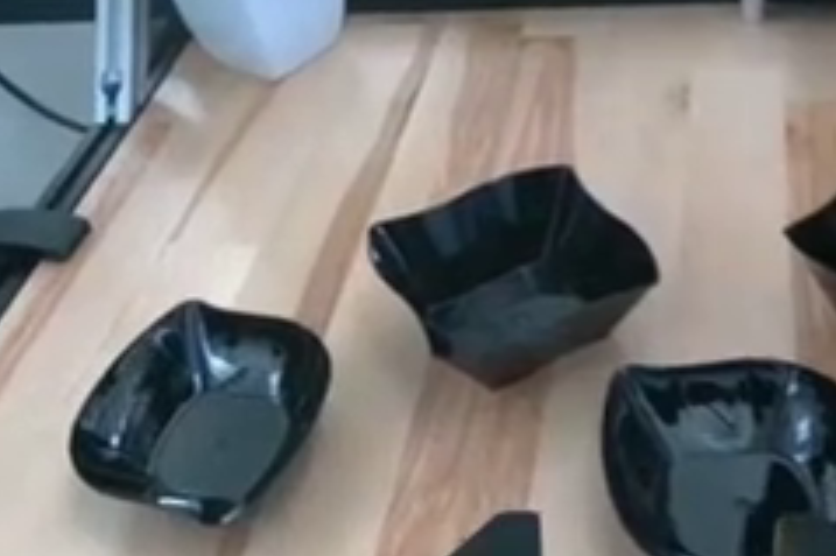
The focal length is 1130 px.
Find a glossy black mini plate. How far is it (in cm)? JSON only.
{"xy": [515, 267], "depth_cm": 43.9}
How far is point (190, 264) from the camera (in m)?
0.475
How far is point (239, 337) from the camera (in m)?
0.406
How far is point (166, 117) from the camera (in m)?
0.562
